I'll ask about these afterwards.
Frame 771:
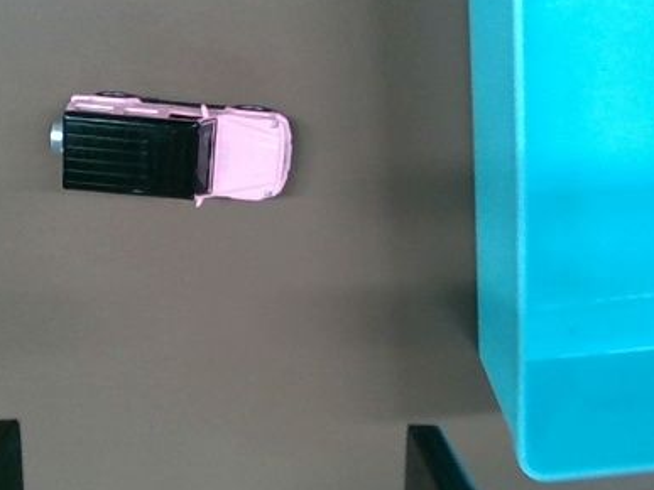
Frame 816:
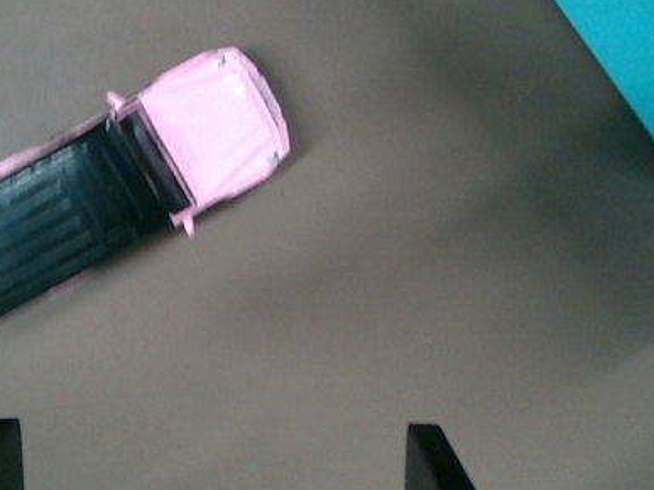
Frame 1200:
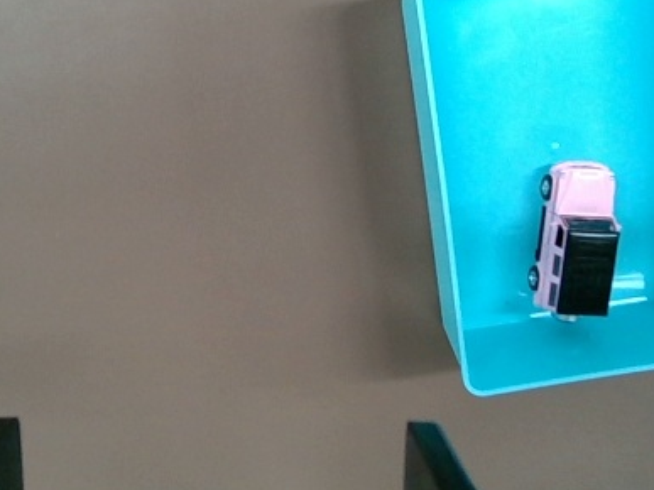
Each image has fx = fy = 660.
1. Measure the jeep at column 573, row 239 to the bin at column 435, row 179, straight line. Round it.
Approximately 13 cm.
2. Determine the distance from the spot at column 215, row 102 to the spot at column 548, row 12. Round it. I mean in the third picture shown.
About 28 cm, straight-line.
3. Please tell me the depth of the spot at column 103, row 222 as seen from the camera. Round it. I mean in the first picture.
About 37 cm from the camera.
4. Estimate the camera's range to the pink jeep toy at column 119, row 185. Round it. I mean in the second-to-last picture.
Roughly 22 cm from the viewpoint.
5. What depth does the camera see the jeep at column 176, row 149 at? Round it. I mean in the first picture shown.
It's about 32 cm away.
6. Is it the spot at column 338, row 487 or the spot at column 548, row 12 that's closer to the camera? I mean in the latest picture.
That's the spot at column 548, row 12.
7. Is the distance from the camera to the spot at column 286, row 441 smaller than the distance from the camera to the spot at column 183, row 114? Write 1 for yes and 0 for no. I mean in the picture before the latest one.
0
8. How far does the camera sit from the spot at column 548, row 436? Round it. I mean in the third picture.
Looks like 62 cm.
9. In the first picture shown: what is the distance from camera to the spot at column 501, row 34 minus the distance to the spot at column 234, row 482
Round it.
-13 cm, approximately.
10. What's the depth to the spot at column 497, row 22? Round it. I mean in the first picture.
Roughly 31 cm.
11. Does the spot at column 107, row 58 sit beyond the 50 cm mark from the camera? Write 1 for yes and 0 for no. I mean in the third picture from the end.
0
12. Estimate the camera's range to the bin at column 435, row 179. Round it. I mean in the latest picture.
Approximately 50 cm.
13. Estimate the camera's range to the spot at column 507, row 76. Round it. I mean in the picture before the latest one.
Looks like 25 cm.
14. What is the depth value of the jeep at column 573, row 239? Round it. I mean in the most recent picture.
Maybe 54 cm.
